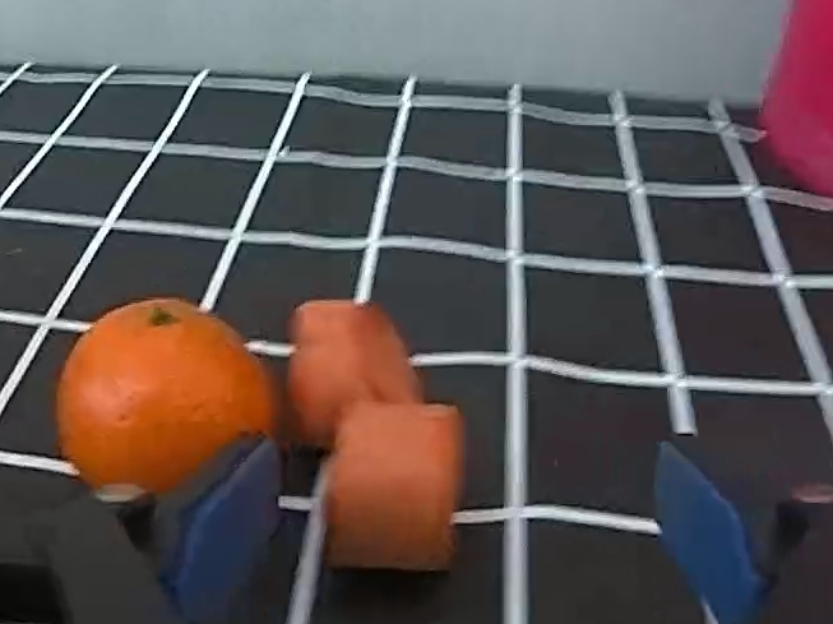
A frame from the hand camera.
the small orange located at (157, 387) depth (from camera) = 6.3 in
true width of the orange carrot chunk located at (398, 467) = 0.9 in
